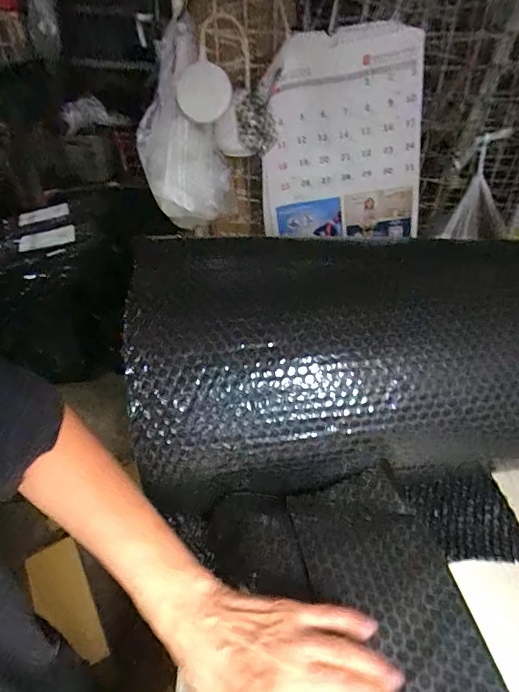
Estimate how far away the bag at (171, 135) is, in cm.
82.9
